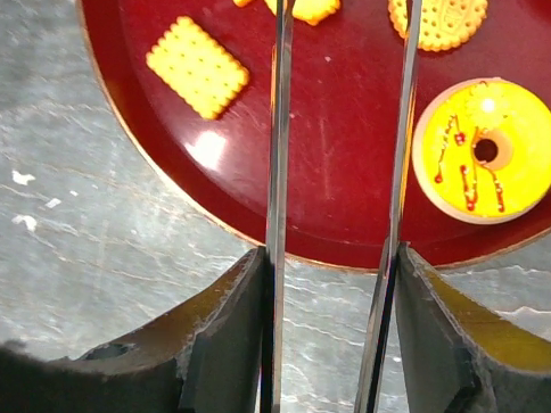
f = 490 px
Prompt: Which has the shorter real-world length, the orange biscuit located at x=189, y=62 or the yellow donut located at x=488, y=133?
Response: The orange biscuit

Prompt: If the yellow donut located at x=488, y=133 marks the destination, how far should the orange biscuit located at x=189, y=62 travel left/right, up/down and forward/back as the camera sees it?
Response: Right 146 mm / down 38 mm / back 15 mm

